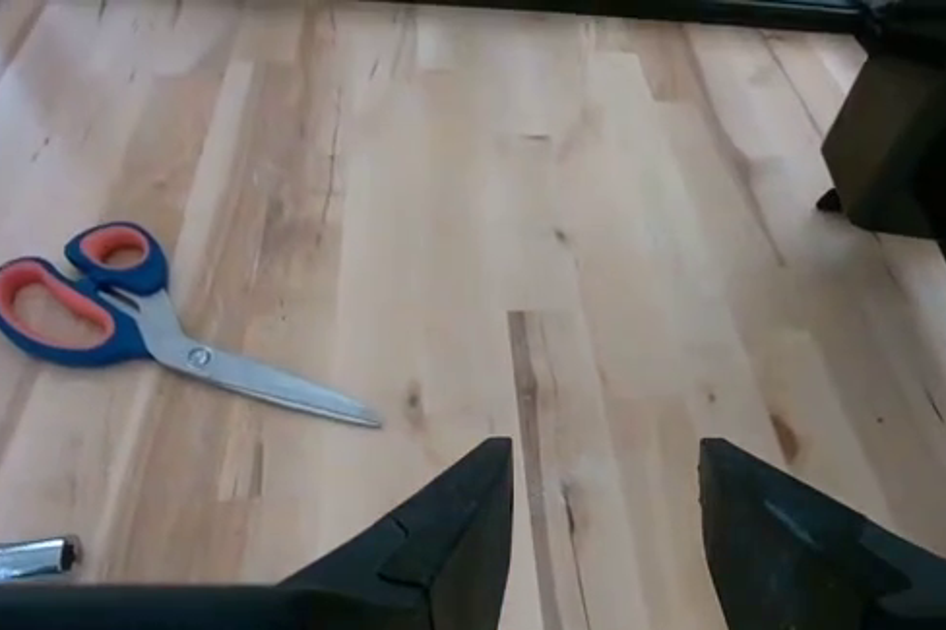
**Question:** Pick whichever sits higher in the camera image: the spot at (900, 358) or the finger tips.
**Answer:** the spot at (900, 358)

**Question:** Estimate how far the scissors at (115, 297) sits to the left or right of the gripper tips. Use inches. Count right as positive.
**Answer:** -8.8

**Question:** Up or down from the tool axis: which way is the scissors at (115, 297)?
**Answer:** down

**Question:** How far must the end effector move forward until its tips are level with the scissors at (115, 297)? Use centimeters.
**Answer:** 20.0

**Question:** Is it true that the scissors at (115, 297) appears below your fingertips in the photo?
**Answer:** no

